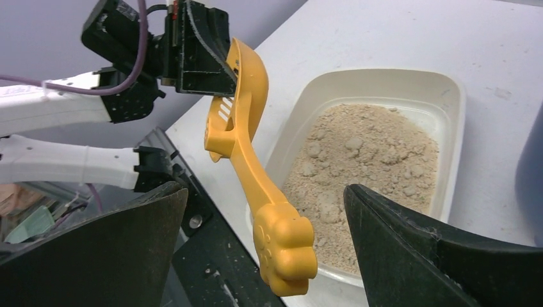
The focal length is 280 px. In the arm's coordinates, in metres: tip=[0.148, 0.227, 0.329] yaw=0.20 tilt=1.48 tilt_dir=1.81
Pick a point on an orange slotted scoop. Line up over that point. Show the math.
Orange slotted scoop: at (283, 235)
Going straight down, the gripper lands at: (263, 187)
Offset right in the picture ≈ 0.015 m
Offset up in the picture ≈ -0.031 m
Picture right, in the arm's axes = (cos(yaw), sin(yaw)) = (cos(0.20), sin(0.20)) = (0.980, 0.199)
Picture up, in the arm's axes = (-sin(yaw), cos(yaw)) = (-0.199, 0.980)
Move = offset right × picture right + offset up × picture up = 0.015 × (0.980, 0.199) + (-0.031) × (-0.199, 0.980) = (0.021, -0.027) m
Target = tip + move = (0.148, 0.227) + (0.021, -0.027) = (0.169, 0.200) m
Distance to move = √(0.021² + (-0.027)²) = 0.034 m
Lined up before moving (within 0.02 m)? 0.034 ≥ 0.02, so no
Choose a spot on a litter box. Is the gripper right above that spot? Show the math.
Litter box: at (424, 94)
Going straight down, the gripper lands at: (263, 187)
Offset right in the picture ≈ 0.164 m
Offset up in the picture ≈ 0.284 m
Picture right, in the arm's axes = (cos(yaw), sin(yaw)) = (cos(0.20), sin(0.20)) = (0.980, 0.199)
Picture up, in the arm's axes = (-sin(yaw), cos(yaw)) = (-0.199, 0.980)
Move = offset right × picture right + offset up × picture up = 0.164 × (0.980, 0.199) + 0.284 × (-0.199, 0.980) = (0.104, 0.311) m
Target = tip + move = (0.148, 0.227) + (0.104, 0.311) = (0.252, 0.538) m
Distance to move = √(0.104² + 0.311²) = 0.328 m
Lined up (within 0.02 m)? 0.328 ≥ 0.02, so no
